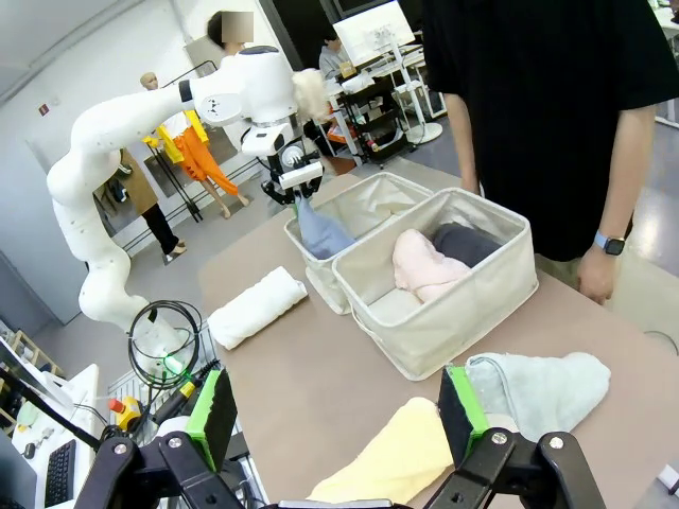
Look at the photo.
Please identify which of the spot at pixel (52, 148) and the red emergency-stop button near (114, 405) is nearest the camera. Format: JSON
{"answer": "red emergency-stop button near (114, 405)"}

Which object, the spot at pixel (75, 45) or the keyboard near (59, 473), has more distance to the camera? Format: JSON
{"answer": "spot at pixel (75, 45)"}

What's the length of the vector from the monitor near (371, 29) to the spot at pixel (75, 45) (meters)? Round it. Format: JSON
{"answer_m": 3.3}

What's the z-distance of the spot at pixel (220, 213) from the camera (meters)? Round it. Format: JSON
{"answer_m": 4.0}

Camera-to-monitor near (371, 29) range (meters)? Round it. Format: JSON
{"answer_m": 2.9}

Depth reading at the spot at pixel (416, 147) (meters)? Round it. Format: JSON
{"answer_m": 3.3}

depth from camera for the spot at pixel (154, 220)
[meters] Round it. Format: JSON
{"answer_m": 3.4}

